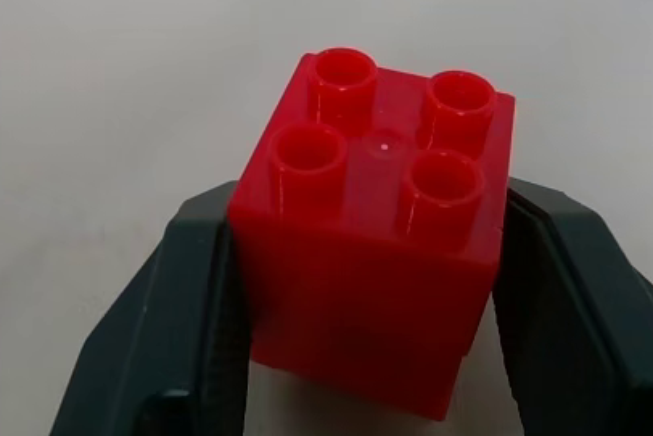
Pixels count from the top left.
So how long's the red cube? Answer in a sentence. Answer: I'd guess 5 cm.
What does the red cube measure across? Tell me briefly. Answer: Roughly 3 cm.
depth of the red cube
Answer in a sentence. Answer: The depth is 7 cm.
